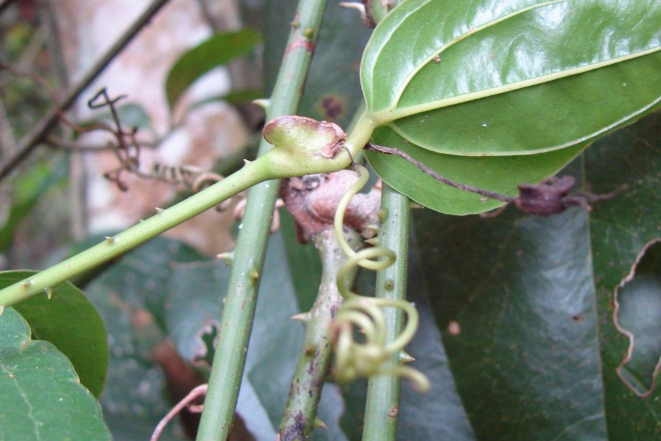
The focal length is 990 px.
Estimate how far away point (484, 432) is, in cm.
26.6
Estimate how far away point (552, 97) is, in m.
0.202
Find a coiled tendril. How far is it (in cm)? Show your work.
Position in the image: (369, 309)
Edges: (355, 165), (379, 375)
Apparent span = √((379 − 355)² + (375 − 165)²) = 211 px
True span ≈ 3.5 cm
Distance = focal length × true span ÷ apparent span = 990 × 3.5 ÷ 211 = 16.4 cm
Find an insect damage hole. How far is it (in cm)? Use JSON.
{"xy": [648, 312], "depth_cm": 25.7}
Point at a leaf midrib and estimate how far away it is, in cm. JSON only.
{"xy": [528, 83], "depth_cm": 20.0}
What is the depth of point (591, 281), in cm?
26.0
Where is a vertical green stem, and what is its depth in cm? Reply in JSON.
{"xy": [382, 395], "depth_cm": 19.6}
